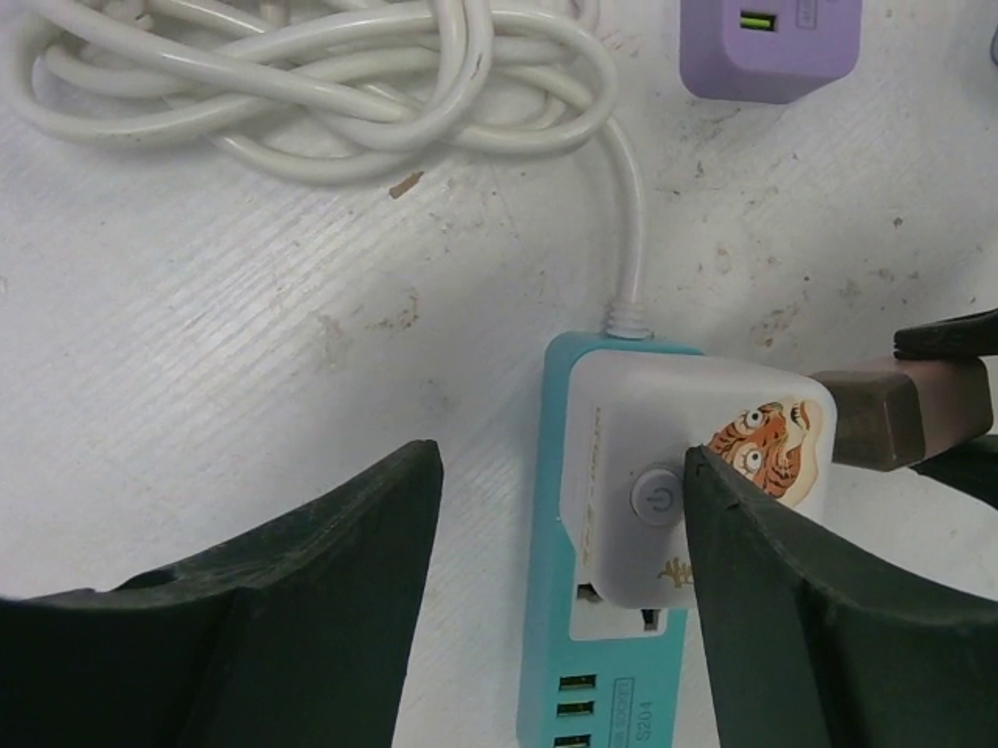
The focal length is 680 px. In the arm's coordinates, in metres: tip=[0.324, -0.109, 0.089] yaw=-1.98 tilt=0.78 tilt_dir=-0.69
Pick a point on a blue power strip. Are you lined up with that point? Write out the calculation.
Blue power strip: at (598, 700)
Going straight down, the gripper lands at: (503, 398)
Gap right in the picture ≈ 0.027 m
Gap up in the picture ≈ -0.097 m
Picture right, in the arm's axes = (cos(yaw), sin(yaw)) = (cos(-1.98), sin(-1.98)) = (-0.398, -0.917)
Picture up, in the arm's axes = (-sin(yaw), cos(yaw)) = (0.917, -0.398)
Move = gap right · picture right + gap up · picture up = 0.027 · (-0.398, -0.917) + (-0.097) · (0.917, -0.398) = (-0.100, 0.014) m
Target = tip + move = (0.324, -0.109) + (-0.100, 0.014) = (0.224, -0.095) m
Length of the move = √((-0.100)² + 0.014²) = 0.101 m
Lined up (within 0.02 m)? 0.101 ≥ 0.02, so no
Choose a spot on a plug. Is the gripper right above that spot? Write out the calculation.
Plug: at (763, 47)
Going straight down, the gripper lands at: (503, 398)
Gap right in the picture ≈ 0.076 m
Gap up in the picture ≈ 0.111 m
Picture right, in the arm's axes = (cos(yaw), sin(yaw)) = (cos(-1.98), sin(-1.98)) = (-0.398, -0.917)
Picture up, in the arm's axes = (-sin(yaw), cos(yaw)) = (0.917, -0.398)
Move = gap right · picture right + gap up · picture up = 0.076 · (-0.398, -0.917) + 0.111 · (0.917, -0.398) = (0.072, -0.114) m
Target = tip + move = (0.324, -0.109) + (0.072, -0.114) = (0.396, -0.223) m
Length of the move = √(0.072² + (-0.114)²) = 0.135 m
Lined up (within 0.02 m)? 0.135 ≥ 0.02, so no
